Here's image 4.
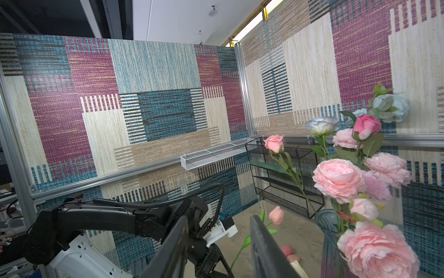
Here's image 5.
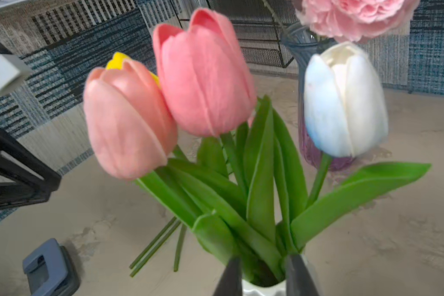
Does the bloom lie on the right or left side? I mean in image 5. right
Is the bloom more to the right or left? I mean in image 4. right
